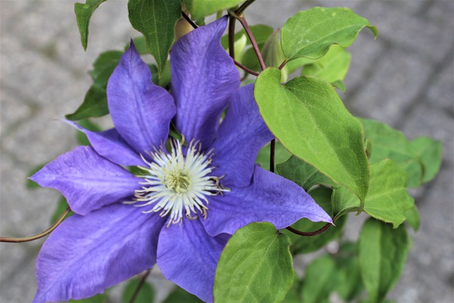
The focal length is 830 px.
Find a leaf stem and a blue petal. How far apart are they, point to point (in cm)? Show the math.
Leaf stem: at (252, 40), depth ~ 35.5 cm
Blue petal: at (202, 82), depth ~ 36.4 cm
Offset across the image ~ 2.7 cm
Depth offset = 36.4 - 35.5 = 0.9 cm
Total distance = sqrt(offset across the image**2 + depth offset**2) = sqrt(2.7**2 + 0.9**2) = 2.8 cm
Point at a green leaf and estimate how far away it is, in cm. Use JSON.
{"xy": [314, 127], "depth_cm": 31.7}
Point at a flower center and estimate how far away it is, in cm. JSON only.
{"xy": [178, 182], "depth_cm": 39.9}
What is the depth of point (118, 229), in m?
0.37
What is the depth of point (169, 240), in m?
0.37
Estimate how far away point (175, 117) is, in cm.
38.4
